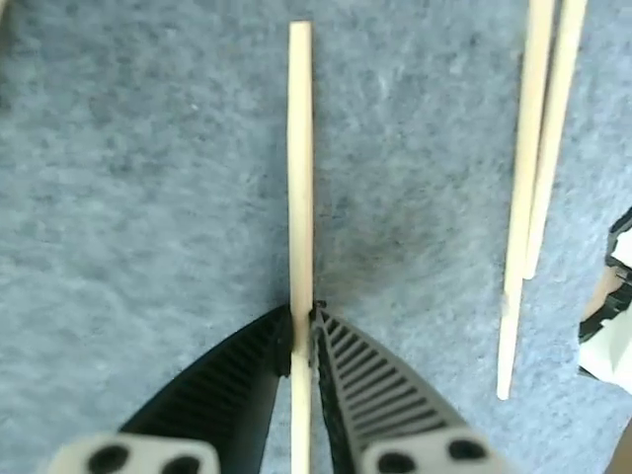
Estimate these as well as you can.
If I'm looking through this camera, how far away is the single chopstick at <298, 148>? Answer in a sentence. From the viewpoint of this photo, the single chopstick at <298, 148> is 4.0 inches away.
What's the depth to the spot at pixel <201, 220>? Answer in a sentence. The image puts the spot at pixel <201, 220> at a depth of 4.0 inches.
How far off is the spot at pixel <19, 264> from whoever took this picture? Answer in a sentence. From the viewpoint of this photo, the spot at pixel <19, 264> is 3.5 inches away.
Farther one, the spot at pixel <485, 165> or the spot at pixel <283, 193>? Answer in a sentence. Of the spot at pixel <485, 165> and the spot at pixel <283, 193>, the one with the larger depth is the spot at pixel <485, 165>.
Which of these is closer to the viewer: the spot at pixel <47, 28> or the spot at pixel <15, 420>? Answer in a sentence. Between the spot at pixel <47, 28> and the spot at pixel <15, 420>, the one more in the foreground is the spot at pixel <47, 28>.
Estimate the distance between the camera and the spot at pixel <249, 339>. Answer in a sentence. In this image, the depth of the spot at pixel <249, 339> is roughly 4.2 inches.
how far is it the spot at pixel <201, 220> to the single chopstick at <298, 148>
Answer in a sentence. Going straight from the spot at pixel <201, 220> to the single chopstick at <298, 148> covers 1.1 inches.
